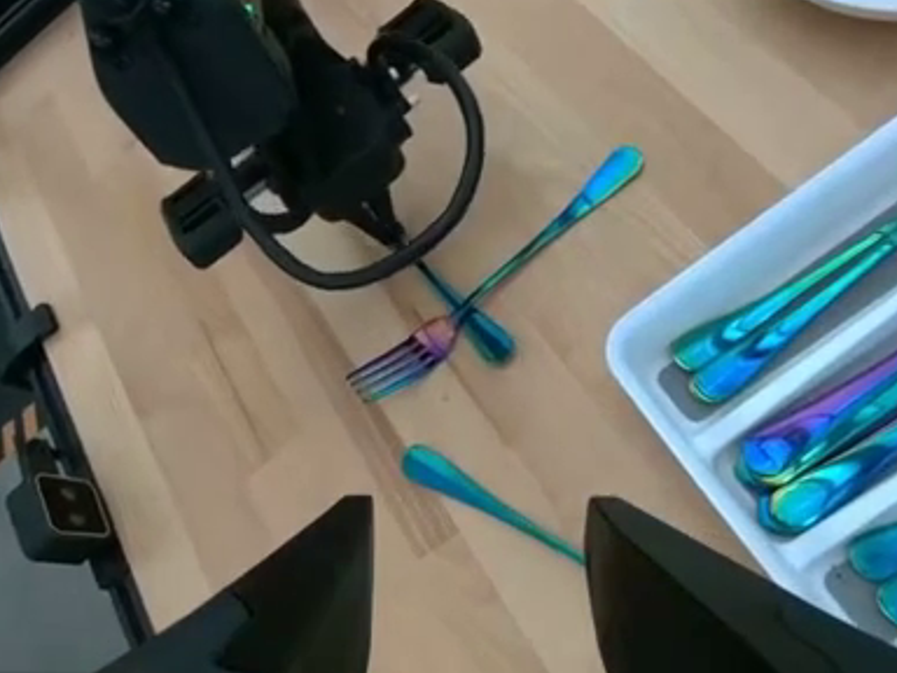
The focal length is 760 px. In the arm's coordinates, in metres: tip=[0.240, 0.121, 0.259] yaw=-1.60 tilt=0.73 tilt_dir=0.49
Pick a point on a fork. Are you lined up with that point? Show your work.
Fork: pixel (468, 302)
Spot straight below the gripper: (673, 571)
Offset right in the image ~ -0.097 m
Offset up in the image ~ 0.147 m
Image right, in the arm's axes = (cos(yaw), sin(yaw)) = (cos(-1.60), sin(-1.60)) = (-0.029, -1.000)
Image up, in the arm's axes = (-sin(yaw), cos(yaw)) = (1.000, -0.029)
Move = offset right * image right + offset up * image up = -0.097 * (-0.029, -1.000) + 0.147 * (1.000, -0.029) = (0.150, 0.093) m
Target = tip + move = (0.240, 0.121) + (0.150, 0.093) = (0.390, 0.214) m
Distance to move = sqrt(0.150**2 + 0.093**2) = 0.176 m
Lined up (within 0.02 m)? 0.176 >= 0.02, so no
